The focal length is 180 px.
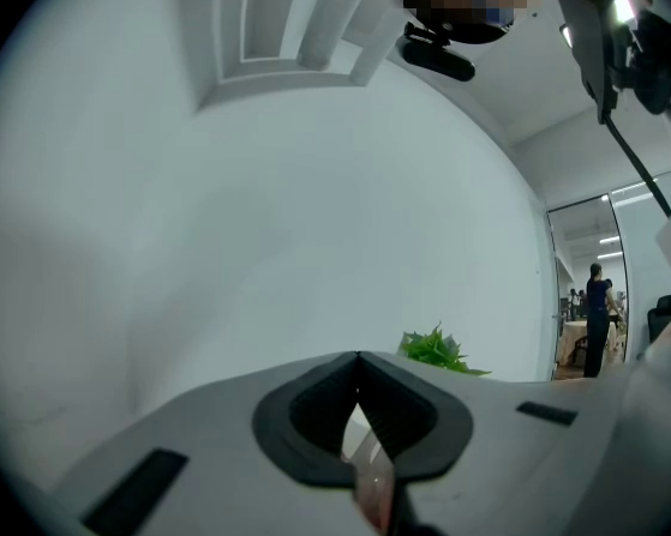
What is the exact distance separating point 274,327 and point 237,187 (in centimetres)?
33.8

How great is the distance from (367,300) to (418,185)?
1.500 ft

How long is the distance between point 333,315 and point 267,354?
0.17 m

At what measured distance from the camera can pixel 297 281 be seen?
413 mm

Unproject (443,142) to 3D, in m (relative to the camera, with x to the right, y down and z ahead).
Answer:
(0.522, -0.633, 0.690)

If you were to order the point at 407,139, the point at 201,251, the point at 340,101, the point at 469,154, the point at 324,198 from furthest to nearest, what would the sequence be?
the point at 469,154
the point at 407,139
the point at 340,101
the point at 324,198
the point at 201,251

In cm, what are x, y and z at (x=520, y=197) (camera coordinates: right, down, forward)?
(159.6, -62.5, 104.2)

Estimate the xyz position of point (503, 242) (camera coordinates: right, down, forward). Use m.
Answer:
(0.954, -0.143, 0.775)

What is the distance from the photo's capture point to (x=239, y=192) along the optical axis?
392mm

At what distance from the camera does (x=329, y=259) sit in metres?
0.44

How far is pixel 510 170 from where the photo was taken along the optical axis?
3.463 feet

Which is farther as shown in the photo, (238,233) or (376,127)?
(376,127)

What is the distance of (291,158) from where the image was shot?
17.29 inches

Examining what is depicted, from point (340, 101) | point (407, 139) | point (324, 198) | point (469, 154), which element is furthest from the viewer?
point (469, 154)

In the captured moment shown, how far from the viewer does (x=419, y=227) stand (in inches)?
21.76

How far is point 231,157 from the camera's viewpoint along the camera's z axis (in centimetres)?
39.1

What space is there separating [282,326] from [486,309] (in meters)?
0.84

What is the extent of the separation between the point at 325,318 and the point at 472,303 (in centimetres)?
60.7

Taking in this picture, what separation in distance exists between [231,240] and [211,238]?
0.04 metres

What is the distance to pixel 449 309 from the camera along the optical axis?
0.56 meters

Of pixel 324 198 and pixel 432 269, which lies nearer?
pixel 324 198

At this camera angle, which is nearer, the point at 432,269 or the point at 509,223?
the point at 432,269

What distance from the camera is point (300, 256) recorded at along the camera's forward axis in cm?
42.2
